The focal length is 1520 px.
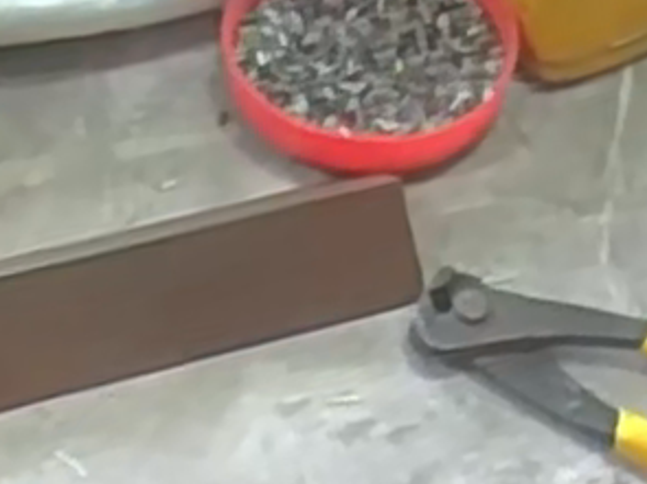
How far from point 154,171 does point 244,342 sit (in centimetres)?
7.0

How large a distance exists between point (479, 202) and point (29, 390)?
0.483 feet

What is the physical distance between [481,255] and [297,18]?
0.339ft

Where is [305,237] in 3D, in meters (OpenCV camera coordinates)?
(-0.005, -0.001, 0.432)

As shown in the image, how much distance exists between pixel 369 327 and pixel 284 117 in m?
0.078

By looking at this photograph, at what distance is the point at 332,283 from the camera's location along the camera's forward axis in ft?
1.424

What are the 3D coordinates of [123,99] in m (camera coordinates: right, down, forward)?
(-0.064, -0.046, 0.488)

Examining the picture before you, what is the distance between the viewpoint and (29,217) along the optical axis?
45.8 cm

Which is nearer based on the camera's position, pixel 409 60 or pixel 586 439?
pixel 586 439

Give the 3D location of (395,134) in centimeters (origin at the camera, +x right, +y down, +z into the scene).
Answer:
(2.2, -3.3, 47.1)

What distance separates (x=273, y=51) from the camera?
0.485m

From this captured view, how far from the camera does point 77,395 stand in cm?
41.9

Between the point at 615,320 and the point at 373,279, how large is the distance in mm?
68

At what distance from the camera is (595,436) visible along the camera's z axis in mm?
412

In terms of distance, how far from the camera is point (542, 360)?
0.422 m

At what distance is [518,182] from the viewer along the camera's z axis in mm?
471

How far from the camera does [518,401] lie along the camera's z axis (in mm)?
418

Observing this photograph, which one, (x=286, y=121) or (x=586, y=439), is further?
(x=286, y=121)

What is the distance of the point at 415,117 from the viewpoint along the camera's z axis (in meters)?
0.475

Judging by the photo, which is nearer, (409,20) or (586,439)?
(586,439)

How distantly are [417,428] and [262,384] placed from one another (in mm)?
45
